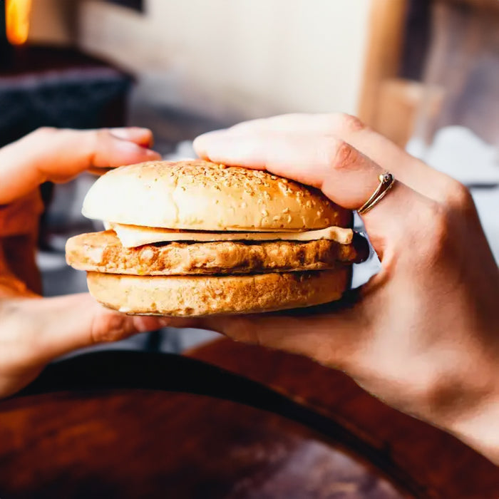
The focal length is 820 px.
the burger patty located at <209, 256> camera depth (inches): 11.7
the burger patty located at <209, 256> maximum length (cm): 11.1
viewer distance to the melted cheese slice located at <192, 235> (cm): 30.7
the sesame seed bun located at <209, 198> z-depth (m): 0.302
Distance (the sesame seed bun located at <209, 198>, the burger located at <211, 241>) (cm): 1.7
